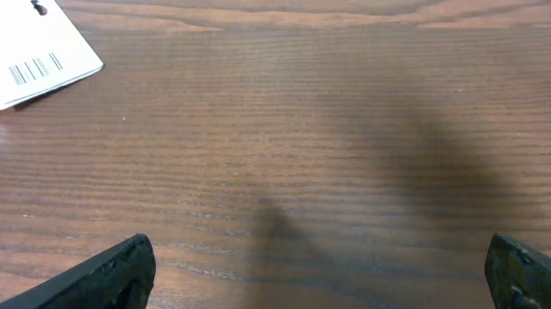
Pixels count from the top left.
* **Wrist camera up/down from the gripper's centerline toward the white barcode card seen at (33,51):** up
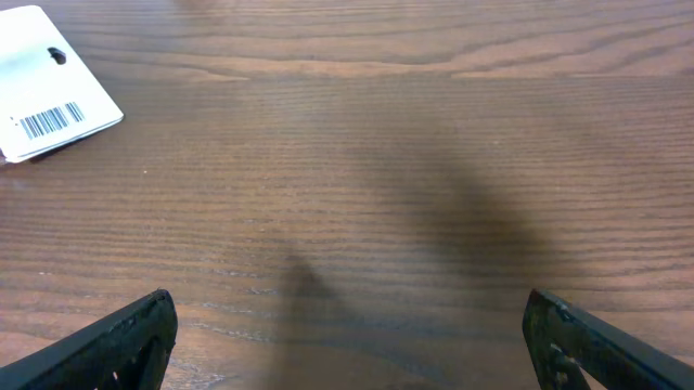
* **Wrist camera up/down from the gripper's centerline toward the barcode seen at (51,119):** up
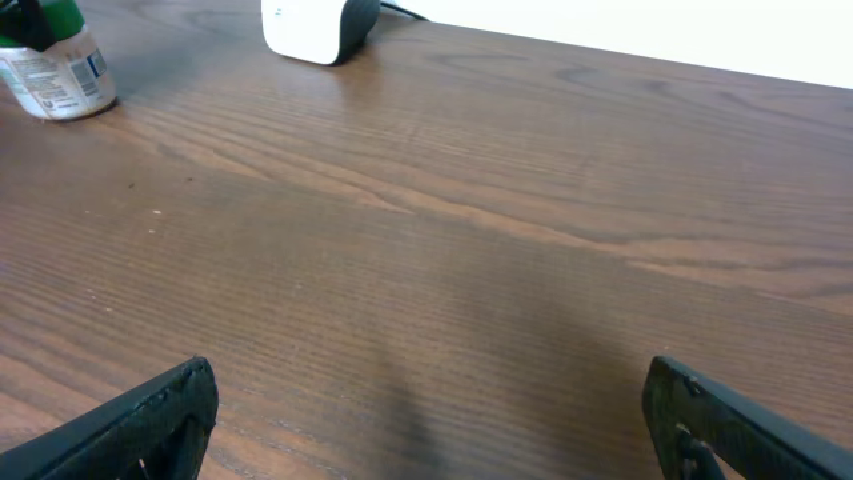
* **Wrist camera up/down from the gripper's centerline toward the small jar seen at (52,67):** up
